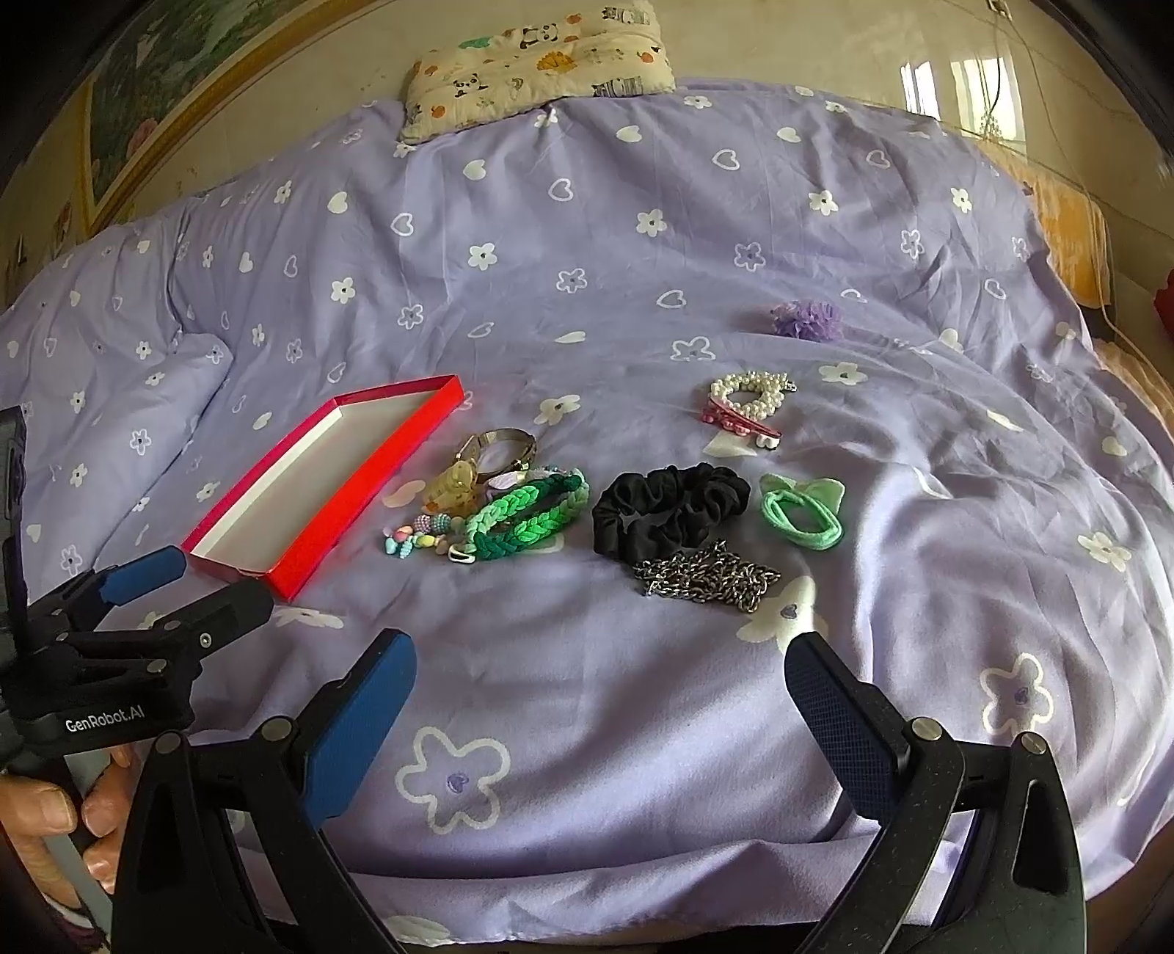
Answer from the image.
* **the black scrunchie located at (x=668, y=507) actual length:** 8.3 cm
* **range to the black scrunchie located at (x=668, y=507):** 23.2 cm
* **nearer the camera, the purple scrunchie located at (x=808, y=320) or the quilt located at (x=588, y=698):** the quilt
